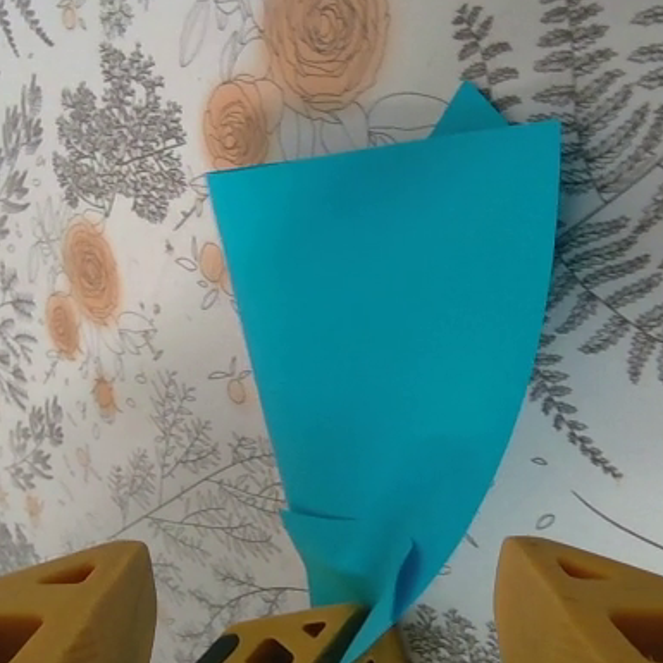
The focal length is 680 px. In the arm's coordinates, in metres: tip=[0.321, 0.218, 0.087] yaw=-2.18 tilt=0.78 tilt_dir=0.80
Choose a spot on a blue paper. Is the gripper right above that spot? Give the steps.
Blue paper: at (391, 267)
Where the gripper would land: (567, 404)
Gap right in the image: about -0.040 m
Gap up in the image: about 0.024 m
Image right, in the arm's axes = (cos(yaw), sin(yaw)) = (cos(-2.18), sin(-2.18)) = (-0.572, -0.820)
Image up, in the arm's axes = (-sin(yaw), cos(yaw)) = (0.820, -0.572)
Move = gap right * image right + gap up * image up = -0.040 * (-0.572, -0.820) + 0.024 * (0.820, -0.572) = (0.043, 0.019) m
New position = tip + move = (0.321, 0.218) + (0.043, 0.019) = (0.364, 0.237) m
Distance to move = sqrt(0.043^2 + 0.019^2) = 0.047 m
Lined up (within 0.02 m)? 0.047 >= 0.02, so no
